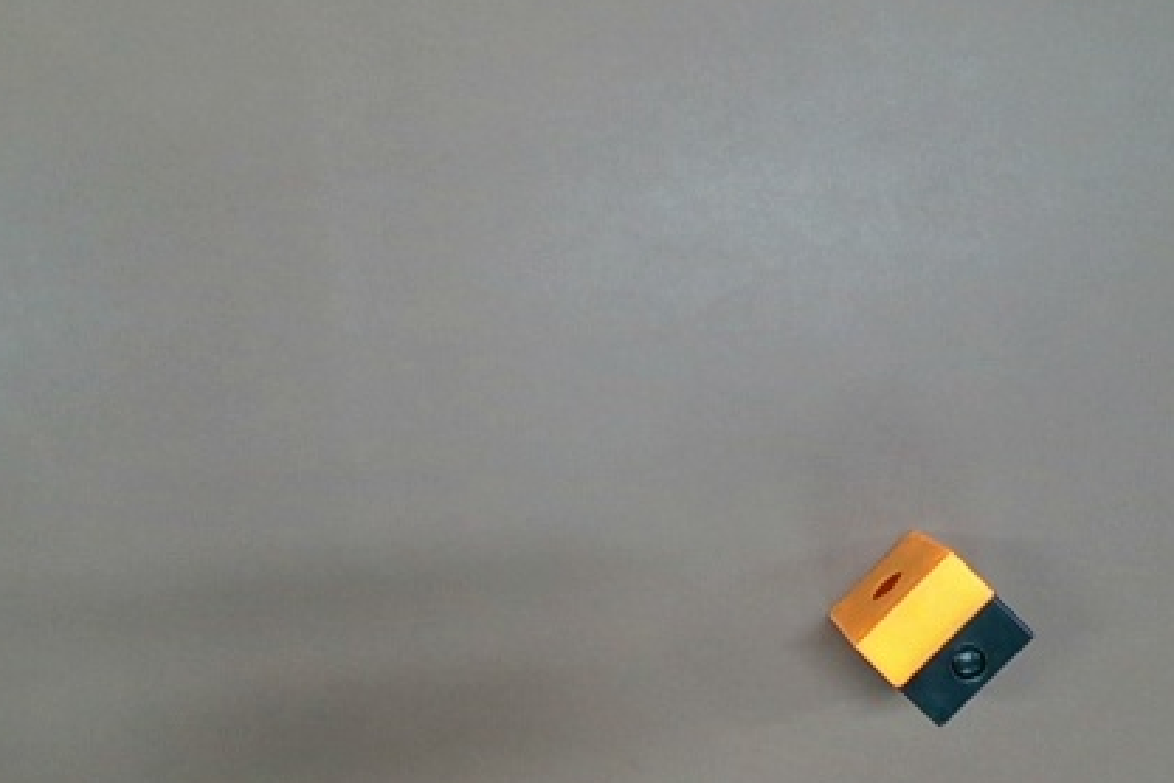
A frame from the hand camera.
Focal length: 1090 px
- width across the block at x=936, y=629: 9cm.
